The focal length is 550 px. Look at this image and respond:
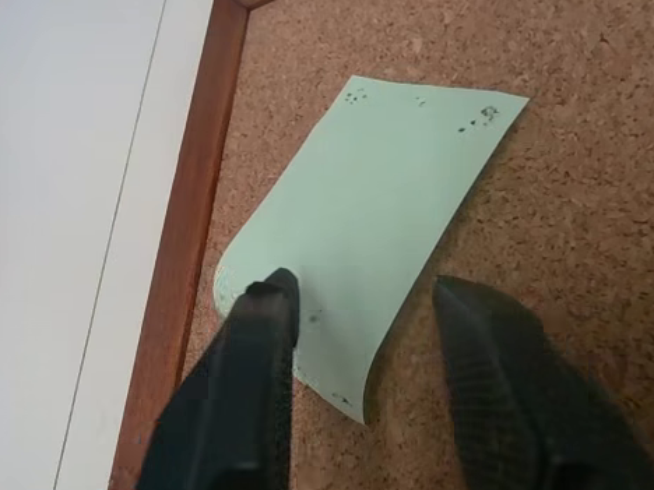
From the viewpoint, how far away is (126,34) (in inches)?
10.14

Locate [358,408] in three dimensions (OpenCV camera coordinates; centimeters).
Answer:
(0.6, 3.2, 10.6)

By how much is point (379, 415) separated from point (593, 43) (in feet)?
0.27

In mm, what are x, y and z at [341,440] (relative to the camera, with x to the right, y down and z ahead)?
(3, 39, 108)

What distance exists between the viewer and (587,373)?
87mm

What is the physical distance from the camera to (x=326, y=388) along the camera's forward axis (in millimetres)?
112

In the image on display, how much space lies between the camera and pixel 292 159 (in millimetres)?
144

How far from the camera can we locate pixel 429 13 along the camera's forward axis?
0.13m

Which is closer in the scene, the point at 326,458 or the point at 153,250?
the point at 326,458

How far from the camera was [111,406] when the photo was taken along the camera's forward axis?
0.17 metres

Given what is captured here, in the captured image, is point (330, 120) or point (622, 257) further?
point (330, 120)

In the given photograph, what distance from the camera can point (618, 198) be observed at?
9.3 centimetres

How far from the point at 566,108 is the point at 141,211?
14.6 cm

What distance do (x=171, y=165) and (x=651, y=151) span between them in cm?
15.2

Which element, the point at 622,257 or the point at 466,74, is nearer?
the point at 622,257

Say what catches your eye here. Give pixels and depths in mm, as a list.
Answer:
- green note [394,208]: 116 mm

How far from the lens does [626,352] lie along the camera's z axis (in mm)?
85
